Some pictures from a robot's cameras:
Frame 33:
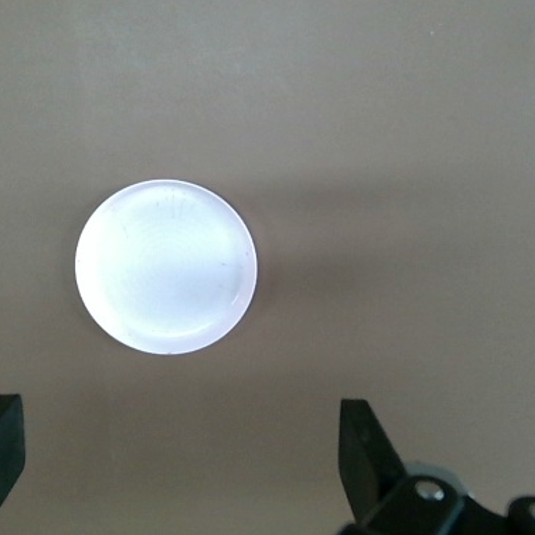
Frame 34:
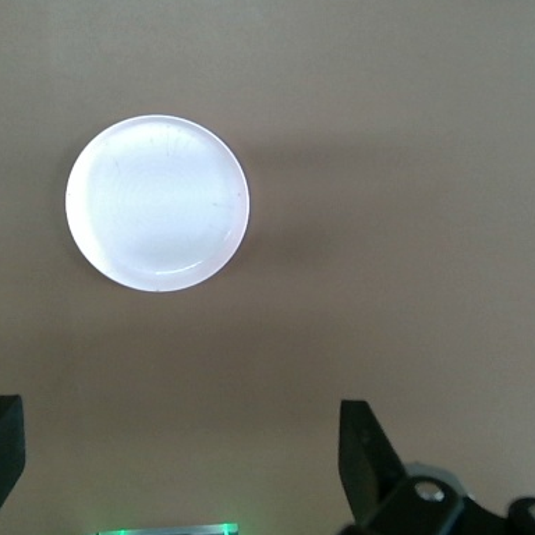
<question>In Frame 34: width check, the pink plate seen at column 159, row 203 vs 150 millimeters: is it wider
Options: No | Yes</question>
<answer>Yes</answer>
